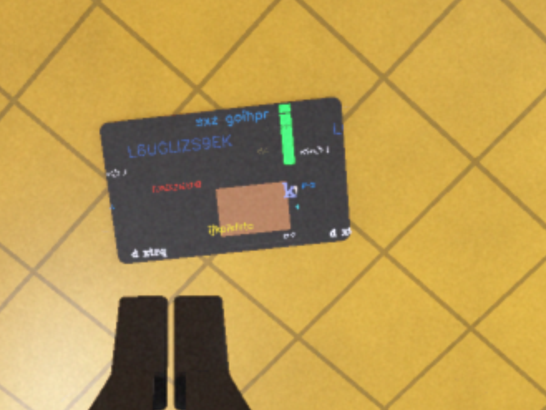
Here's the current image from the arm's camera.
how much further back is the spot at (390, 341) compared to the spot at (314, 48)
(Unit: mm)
40 millimetres

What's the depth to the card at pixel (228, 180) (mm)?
255 millimetres

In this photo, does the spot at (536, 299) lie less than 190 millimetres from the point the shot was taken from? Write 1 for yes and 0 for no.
0

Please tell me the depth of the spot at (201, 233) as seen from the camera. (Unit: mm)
260 millimetres

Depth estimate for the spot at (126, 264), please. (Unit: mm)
261 millimetres

